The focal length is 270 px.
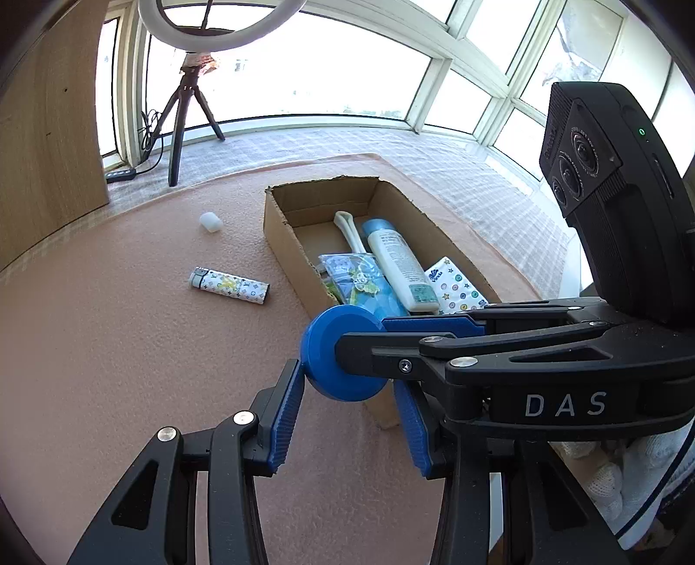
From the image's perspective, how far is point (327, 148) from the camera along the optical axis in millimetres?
518

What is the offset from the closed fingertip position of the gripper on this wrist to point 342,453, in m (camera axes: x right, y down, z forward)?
(-0.005, 0.091, 0.057)

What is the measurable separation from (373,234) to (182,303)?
22.0cm

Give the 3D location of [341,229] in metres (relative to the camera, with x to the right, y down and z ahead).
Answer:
(-0.009, -0.082, 0.322)

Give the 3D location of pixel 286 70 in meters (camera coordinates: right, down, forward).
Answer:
(-0.148, -0.531, 0.447)

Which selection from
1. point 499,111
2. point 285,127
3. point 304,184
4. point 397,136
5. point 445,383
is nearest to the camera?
point 445,383

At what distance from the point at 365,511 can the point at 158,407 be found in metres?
0.19

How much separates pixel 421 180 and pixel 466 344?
55.8 centimetres

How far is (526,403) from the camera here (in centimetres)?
4.5

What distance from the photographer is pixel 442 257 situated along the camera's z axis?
305 mm

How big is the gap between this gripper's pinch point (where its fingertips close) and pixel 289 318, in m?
0.13

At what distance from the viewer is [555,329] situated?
65 mm

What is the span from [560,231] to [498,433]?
1.09 m

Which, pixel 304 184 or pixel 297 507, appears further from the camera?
pixel 304 184

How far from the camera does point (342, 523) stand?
15.0cm

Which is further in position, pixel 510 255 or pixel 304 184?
pixel 510 255

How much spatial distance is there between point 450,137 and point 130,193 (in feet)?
4.06

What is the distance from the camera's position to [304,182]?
28.2 centimetres

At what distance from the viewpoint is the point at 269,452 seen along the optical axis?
0.222 feet

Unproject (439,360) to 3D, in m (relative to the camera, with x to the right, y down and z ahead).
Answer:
(0.028, 0.020, 0.077)

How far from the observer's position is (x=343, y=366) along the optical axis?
119 mm

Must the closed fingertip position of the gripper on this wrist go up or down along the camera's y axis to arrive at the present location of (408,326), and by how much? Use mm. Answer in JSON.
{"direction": "up", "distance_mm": 19}

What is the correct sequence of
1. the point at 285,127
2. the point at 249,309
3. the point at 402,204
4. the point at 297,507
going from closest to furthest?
the point at 297,507 < the point at 249,309 < the point at 402,204 < the point at 285,127

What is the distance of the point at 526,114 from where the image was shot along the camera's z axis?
39.74 inches

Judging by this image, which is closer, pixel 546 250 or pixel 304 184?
pixel 304 184

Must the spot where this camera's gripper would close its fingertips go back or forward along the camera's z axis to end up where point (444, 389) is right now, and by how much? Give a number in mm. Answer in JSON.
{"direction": "back", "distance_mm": 67}

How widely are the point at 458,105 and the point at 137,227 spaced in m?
1.33
